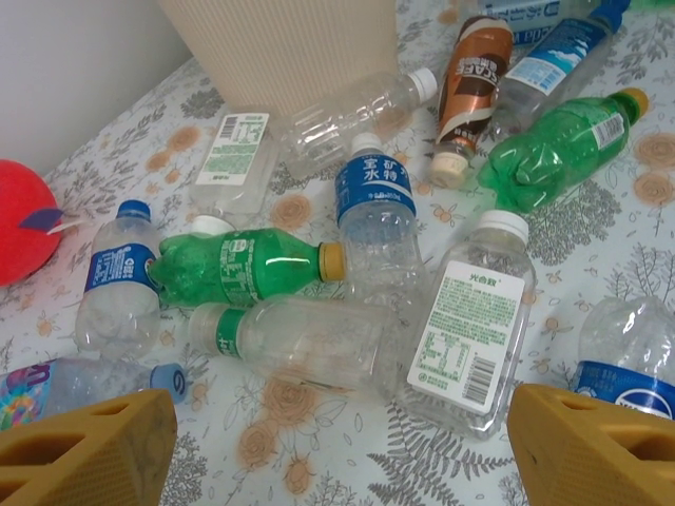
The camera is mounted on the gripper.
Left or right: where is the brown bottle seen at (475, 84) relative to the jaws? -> Right, no doubt.
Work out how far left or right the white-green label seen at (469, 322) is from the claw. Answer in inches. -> It comes to 3.4 inches to the right.
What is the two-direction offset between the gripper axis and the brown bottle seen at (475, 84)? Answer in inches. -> It's 4.7 inches to the right and 2.0 inches up.
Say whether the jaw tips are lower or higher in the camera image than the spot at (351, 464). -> In the camera image, the jaw tips appear higher than the spot at (351, 464).
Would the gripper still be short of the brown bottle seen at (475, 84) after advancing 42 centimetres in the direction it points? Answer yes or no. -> no
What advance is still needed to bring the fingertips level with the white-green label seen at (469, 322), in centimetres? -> Approximately 16.0 centimetres.
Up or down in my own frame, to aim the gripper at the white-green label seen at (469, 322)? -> It's down in the gripper's frame.
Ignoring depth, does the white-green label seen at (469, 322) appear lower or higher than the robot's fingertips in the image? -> In the image, the white-green label seen at (469, 322) appears higher than the robot's fingertips.
